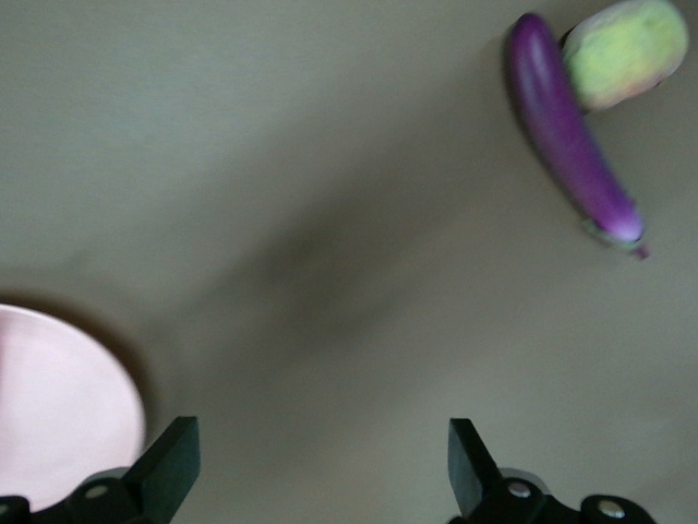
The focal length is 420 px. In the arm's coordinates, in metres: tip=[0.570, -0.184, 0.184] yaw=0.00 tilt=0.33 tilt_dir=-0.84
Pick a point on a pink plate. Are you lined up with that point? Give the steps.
Pink plate: pixel (60, 409)
Where the gripper would land: (286, 270)
Error right in the image: about -0.179 m
Error up in the image: about -0.091 m
Image right, in the arm's axes = (cos(yaw), sin(yaw)) = (cos(0.00), sin(0.00)) = (1.000, 0.000)
Image up, in the arm's axes = (-sin(yaw), cos(yaw)) = (0.000, 1.000)
Move = error right * image right + error up * image up = -0.179 * (1.000, 0.000) + (-0.091) * (0.000, 1.000) = (-0.179, -0.091) m
Goal = tip + move = (0.570, -0.184) + (-0.179, -0.091) = (0.391, -0.275) m
Distance to move = sqrt((-0.179)^2 + (-0.091)^2) = 0.201 m
Lined up (within 0.02 m)? 0.201 >= 0.02, so no
